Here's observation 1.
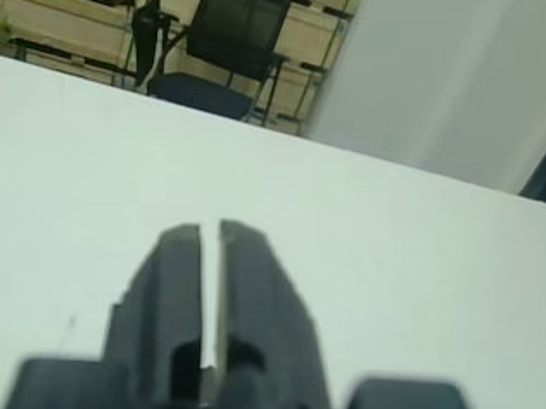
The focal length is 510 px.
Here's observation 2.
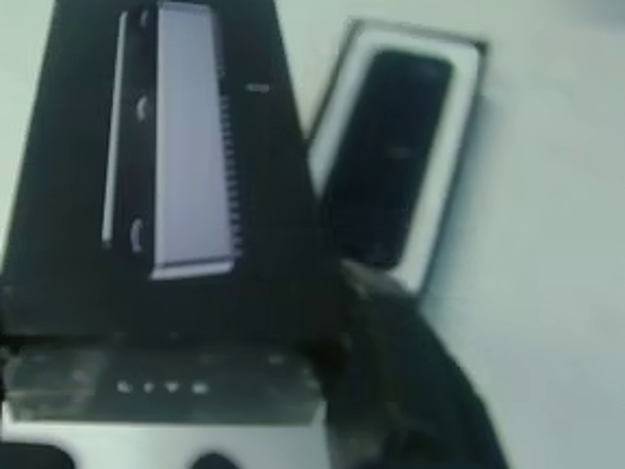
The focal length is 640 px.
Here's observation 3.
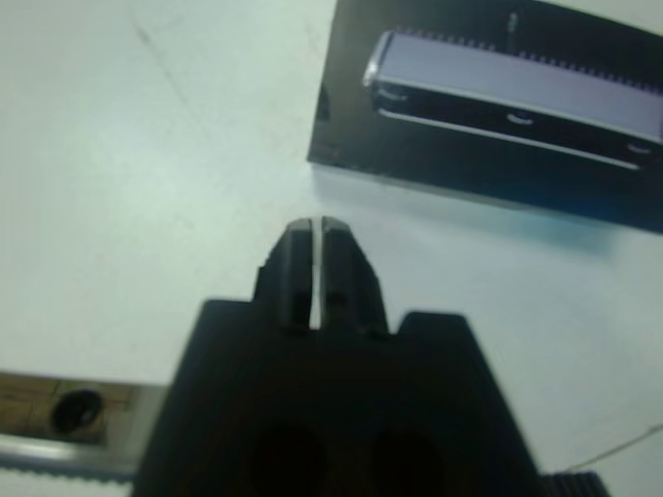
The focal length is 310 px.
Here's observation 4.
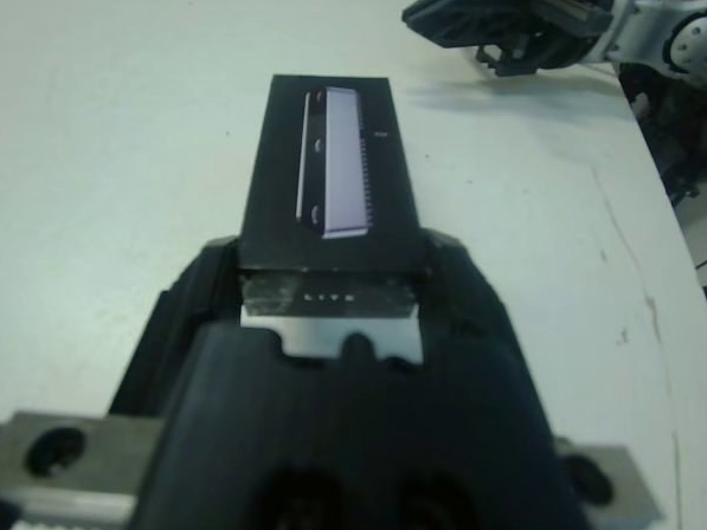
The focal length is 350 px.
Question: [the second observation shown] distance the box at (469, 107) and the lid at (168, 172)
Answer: about 0.16 metres

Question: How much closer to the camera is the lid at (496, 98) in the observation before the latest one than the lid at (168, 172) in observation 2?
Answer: 0.03 metres

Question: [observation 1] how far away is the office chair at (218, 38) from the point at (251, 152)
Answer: about 2.11 metres

